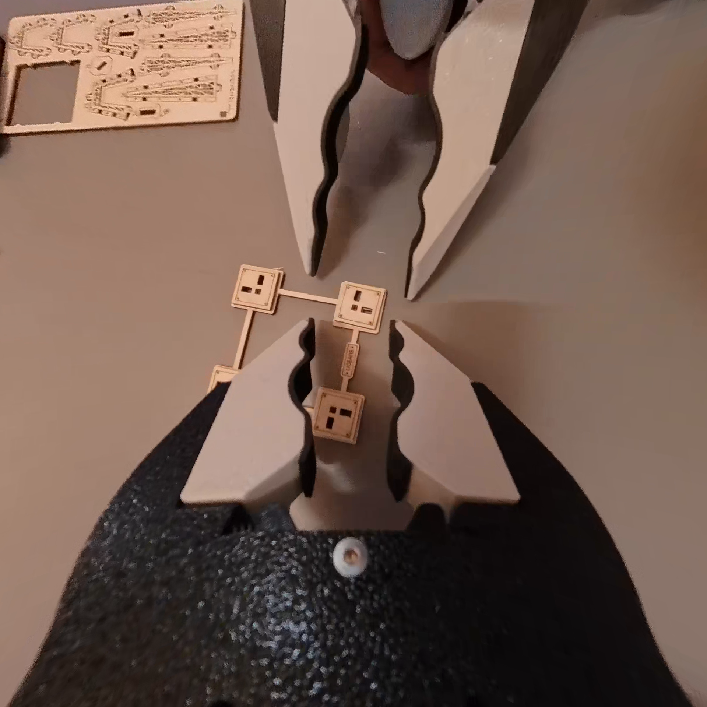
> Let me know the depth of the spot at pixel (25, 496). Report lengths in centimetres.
16.2 centimetres
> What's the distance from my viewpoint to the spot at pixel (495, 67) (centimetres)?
9.4 centimetres
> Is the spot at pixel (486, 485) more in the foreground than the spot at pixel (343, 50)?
Yes
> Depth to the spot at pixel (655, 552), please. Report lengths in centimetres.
13.9 centimetres
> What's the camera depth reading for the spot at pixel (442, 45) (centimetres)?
9.4 centimetres
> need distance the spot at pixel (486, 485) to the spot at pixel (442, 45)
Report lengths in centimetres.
13.0 centimetres
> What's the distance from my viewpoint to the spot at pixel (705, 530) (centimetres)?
13.8 centimetres
